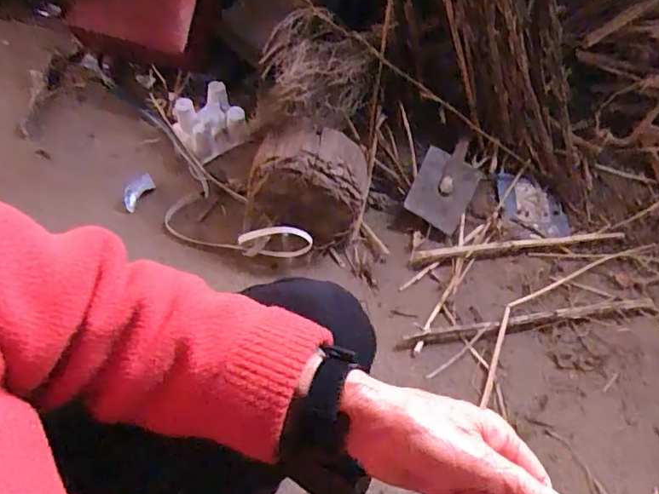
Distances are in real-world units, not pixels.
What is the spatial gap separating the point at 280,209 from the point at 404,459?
0.607 m

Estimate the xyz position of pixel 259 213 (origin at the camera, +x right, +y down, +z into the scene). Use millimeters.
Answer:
(-117, -57, 887)

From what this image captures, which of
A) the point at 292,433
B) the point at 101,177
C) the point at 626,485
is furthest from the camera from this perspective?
the point at 101,177

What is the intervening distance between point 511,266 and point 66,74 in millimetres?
961

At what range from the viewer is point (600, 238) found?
927 mm

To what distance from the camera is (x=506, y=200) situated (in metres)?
0.959

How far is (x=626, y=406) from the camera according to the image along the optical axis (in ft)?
2.571

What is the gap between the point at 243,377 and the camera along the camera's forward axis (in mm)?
325

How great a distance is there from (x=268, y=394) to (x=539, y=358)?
24.19 inches

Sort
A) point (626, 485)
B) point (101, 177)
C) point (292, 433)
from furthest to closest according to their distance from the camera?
point (101, 177) → point (626, 485) → point (292, 433)

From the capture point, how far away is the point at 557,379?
79.7cm

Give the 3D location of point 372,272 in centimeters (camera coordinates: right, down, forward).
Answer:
(7.3, 4.3, 89.3)

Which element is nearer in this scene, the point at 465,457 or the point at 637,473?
the point at 465,457

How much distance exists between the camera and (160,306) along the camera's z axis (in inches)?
13.65

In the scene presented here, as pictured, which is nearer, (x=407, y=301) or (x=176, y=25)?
(x=407, y=301)

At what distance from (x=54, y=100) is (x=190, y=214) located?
0.424 metres

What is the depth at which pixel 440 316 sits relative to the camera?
835mm

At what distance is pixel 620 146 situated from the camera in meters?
1.004

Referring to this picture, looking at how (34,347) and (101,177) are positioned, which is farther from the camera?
(101,177)

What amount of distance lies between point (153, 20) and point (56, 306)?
37.87 inches

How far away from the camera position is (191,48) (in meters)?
1.187

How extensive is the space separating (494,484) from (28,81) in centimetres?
117.2

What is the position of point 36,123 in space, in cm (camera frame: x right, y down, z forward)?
(-58.4, -24.6, 106.4)
